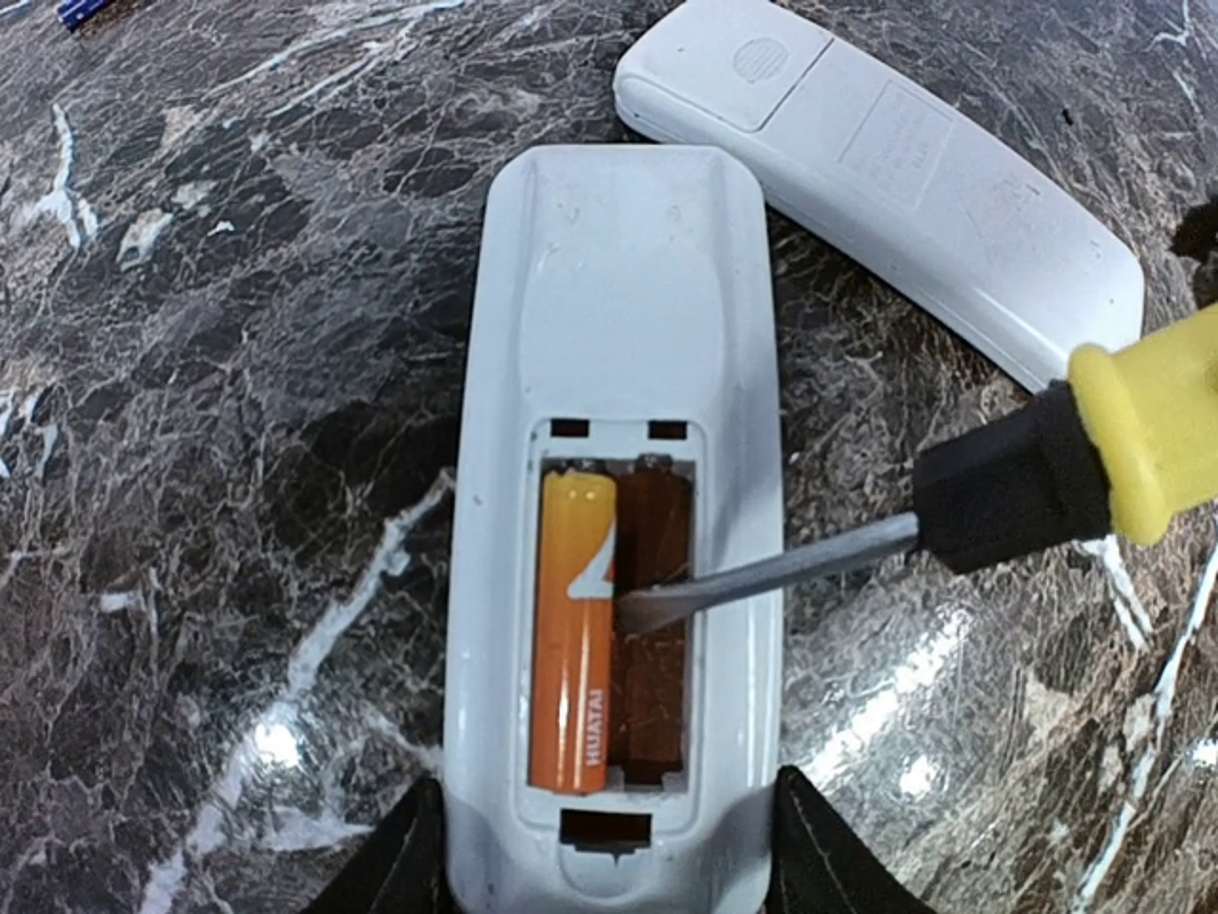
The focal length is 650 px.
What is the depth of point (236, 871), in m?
0.089
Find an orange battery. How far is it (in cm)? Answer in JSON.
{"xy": [573, 646], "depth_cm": 8.2}
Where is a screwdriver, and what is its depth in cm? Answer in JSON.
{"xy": [1110, 452], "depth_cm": 4.1}
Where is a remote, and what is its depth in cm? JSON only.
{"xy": [857, 153], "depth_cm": 11.6}
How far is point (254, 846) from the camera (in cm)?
9.1
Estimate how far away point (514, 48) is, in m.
0.140
